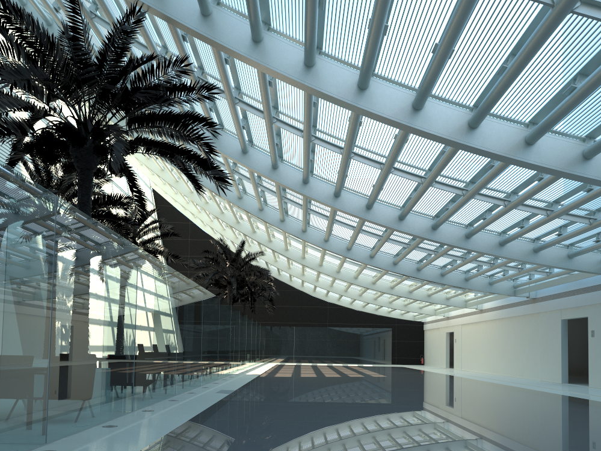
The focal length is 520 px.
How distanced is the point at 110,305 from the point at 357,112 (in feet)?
16.6

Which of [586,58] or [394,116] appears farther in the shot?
[394,116]

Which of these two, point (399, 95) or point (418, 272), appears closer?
point (399, 95)

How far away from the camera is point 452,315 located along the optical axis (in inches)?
1236

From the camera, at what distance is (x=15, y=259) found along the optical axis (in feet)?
15.9

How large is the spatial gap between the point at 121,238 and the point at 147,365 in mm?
2405

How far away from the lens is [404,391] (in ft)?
44.4

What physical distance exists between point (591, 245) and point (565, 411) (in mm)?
5496

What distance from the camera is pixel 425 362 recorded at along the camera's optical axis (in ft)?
124

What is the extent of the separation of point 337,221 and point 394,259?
3.90 meters

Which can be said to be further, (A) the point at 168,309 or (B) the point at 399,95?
(A) the point at 168,309

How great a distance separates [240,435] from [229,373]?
13195 mm

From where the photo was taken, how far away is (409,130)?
9127mm

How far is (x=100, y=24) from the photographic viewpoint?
12928 millimetres

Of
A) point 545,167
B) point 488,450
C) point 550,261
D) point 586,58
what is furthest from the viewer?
point 550,261

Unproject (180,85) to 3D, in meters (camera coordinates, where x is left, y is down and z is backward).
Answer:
(2.23, -2.55, -10.39)

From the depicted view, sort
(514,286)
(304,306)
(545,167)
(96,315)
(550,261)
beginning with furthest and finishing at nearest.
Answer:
(304,306), (514,286), (550,261), (545,167), (96,315)

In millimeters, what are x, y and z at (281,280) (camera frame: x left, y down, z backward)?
(1390, 4100, -38979)

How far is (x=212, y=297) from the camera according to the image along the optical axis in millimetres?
15394

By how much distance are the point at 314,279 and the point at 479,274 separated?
14.9m

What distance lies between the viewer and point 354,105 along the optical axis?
9068mm

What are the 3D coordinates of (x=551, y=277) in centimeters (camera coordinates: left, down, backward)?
(-842, 175, -1757)

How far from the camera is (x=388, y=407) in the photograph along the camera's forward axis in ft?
31.8
